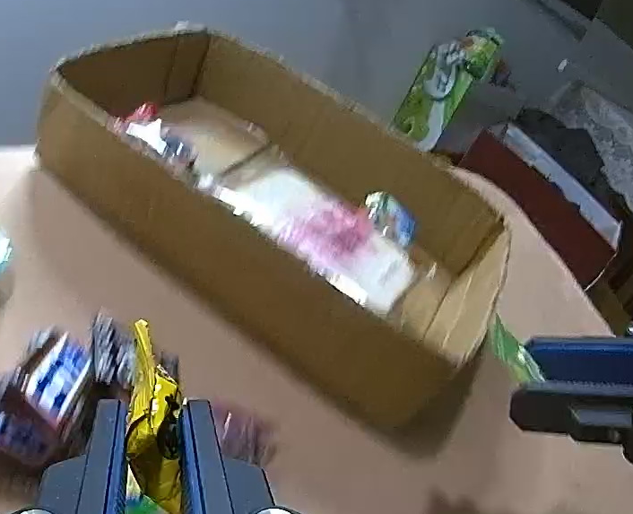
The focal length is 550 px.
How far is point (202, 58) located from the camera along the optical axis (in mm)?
389

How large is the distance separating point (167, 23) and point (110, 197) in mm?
505

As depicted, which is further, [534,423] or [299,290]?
[299,290]

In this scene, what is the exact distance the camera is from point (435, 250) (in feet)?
1.262

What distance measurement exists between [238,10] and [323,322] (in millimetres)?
615

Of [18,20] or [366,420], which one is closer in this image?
[366,420]

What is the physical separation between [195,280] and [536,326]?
0.273 metres

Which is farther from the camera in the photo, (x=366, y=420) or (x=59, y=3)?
(x=59, y=3)

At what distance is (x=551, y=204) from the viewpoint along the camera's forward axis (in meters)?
0.864

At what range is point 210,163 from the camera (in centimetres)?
34.9

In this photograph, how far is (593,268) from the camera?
84.6 centimetres

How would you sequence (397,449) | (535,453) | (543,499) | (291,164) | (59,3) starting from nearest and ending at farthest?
(397,449)
(543,499)
(535,453)
(291,164)
(59,3)

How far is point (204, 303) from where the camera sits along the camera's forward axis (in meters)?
0.273

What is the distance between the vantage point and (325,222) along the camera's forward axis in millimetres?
295

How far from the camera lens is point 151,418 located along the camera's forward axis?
10.6cm

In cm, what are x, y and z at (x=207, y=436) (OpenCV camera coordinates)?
(-2.0, 3.4, 10.0)

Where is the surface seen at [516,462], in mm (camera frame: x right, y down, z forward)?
(124, 115, 295)

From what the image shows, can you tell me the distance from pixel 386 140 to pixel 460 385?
0.165 meters

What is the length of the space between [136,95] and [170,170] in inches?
5.68

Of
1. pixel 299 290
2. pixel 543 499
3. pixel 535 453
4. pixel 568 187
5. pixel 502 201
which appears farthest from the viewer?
pixel 568 187

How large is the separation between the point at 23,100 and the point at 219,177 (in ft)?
1.542

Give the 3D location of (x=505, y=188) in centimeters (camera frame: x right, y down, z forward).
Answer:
(32.7, -11.3, 90.1)

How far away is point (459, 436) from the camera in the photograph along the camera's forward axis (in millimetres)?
289
